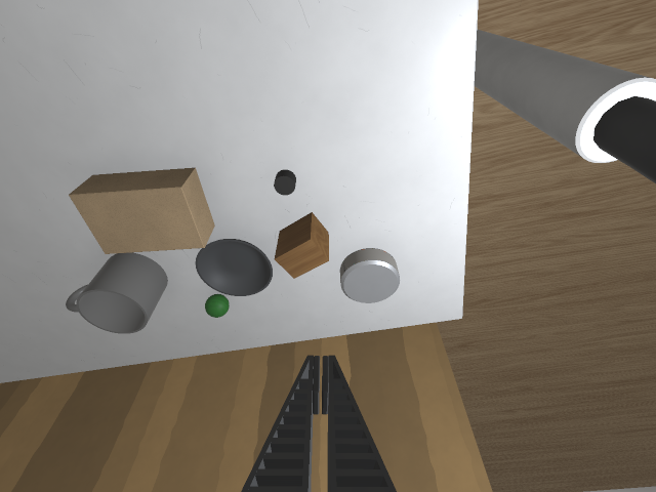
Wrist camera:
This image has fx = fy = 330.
The depth of the block @ [302, 246] is 0.401 meters.
From the viewpoint of this photo, the mug @ [124, 281] is 0.442 meters away.
Seen from the camera, the ball @ [216, 305] lies at a depth of 0.508 meters.
